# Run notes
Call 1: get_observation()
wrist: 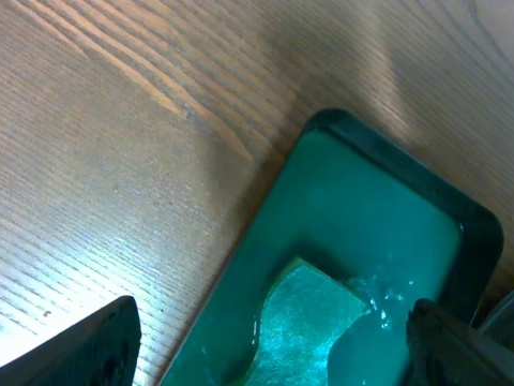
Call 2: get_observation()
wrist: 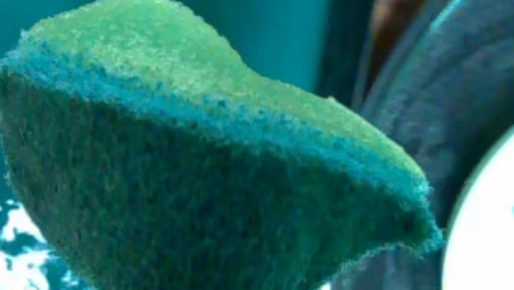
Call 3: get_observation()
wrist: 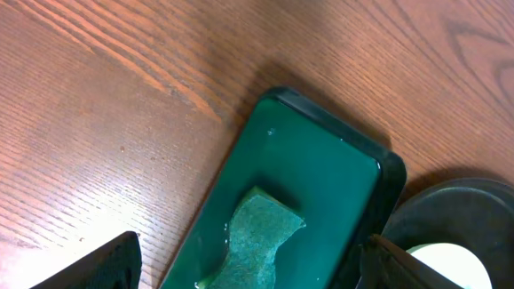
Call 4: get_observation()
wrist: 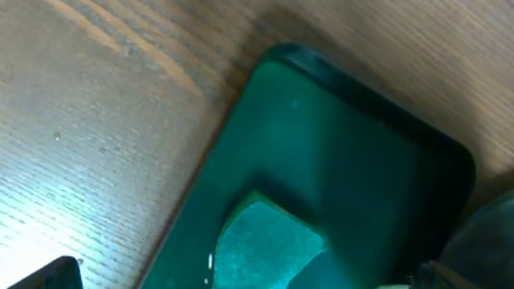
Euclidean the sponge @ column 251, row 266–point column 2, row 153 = 7.0 in.
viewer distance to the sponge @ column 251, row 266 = 11.3 in.
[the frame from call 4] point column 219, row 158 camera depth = 11.9 in.
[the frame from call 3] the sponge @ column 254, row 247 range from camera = 11.2 in.
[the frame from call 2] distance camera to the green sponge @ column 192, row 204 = 2.5 in.
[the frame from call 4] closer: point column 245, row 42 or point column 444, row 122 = Point column 245, row 42.
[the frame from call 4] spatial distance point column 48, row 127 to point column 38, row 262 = 3.5 in.
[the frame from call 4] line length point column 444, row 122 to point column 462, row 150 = 1.5 in.
